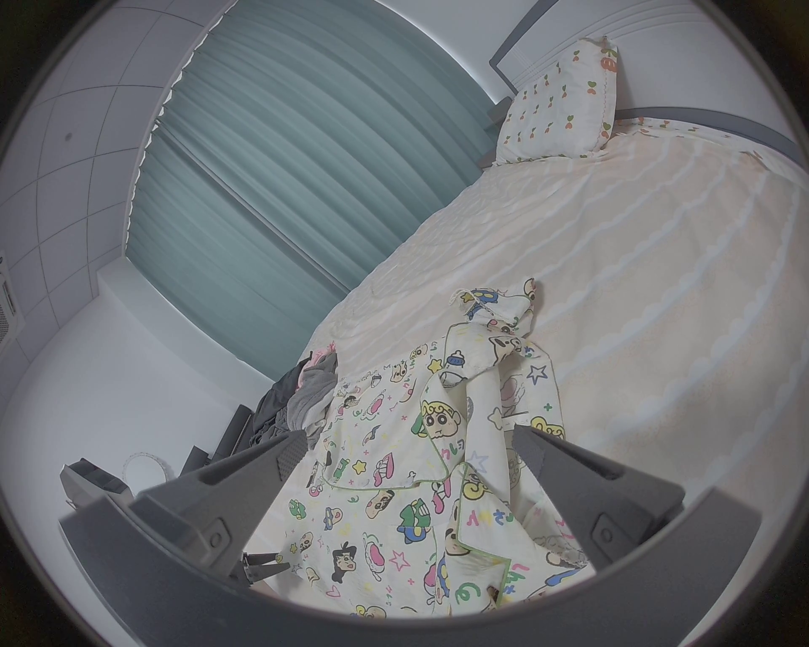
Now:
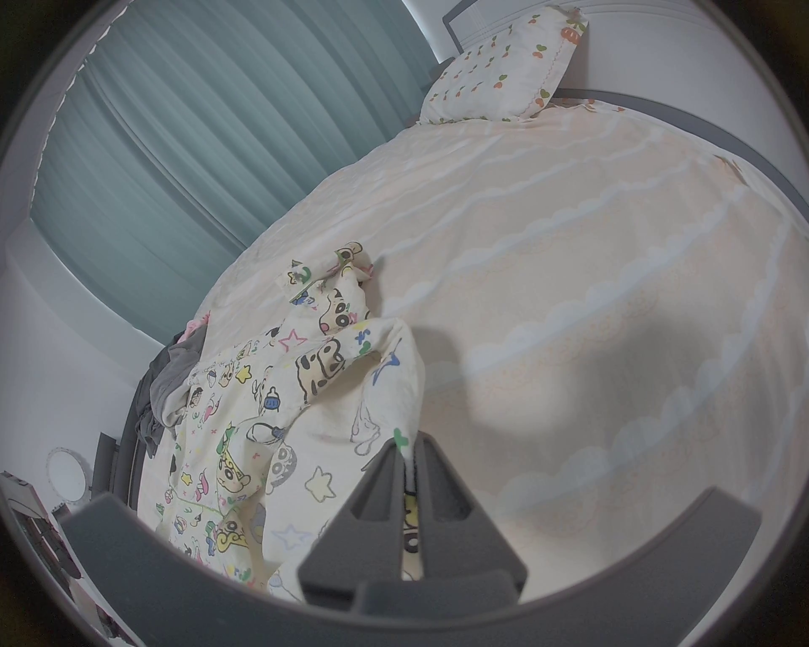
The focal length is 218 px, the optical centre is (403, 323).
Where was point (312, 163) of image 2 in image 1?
[400, 209]
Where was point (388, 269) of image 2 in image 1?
[547, 286]
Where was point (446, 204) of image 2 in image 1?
[571, 237]
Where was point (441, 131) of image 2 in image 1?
[527, 172]
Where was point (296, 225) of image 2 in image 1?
[411, 264]
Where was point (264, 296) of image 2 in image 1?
[413, 321]
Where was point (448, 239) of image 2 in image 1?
[585, 262]
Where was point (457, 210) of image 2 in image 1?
[583, 241]
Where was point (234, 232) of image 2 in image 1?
[335, 276]
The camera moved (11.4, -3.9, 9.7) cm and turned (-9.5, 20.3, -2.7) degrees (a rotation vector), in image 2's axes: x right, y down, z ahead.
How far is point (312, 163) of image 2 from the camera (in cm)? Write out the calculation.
In image 1: (400, 209)
Lens distortion: too large to triangulate
Estimated depth ≈ 105.4 cm
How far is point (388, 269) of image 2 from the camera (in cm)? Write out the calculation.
In image 1: (547, 286)
Lens distortion: too large to triangulate
Estimated depth ≈ 21.4 cm
